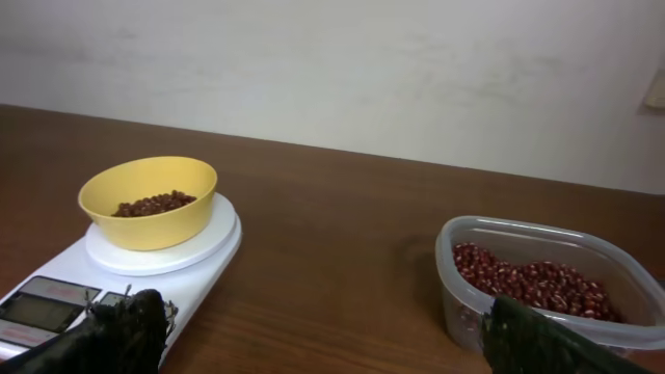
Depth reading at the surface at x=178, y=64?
roughly 626 mm
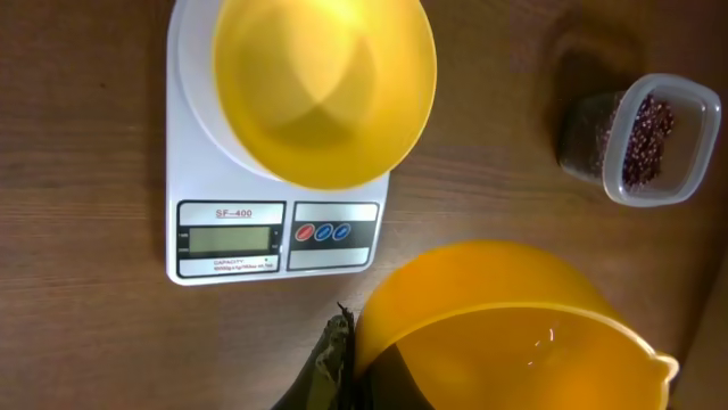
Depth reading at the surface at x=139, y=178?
roughly 232 mm
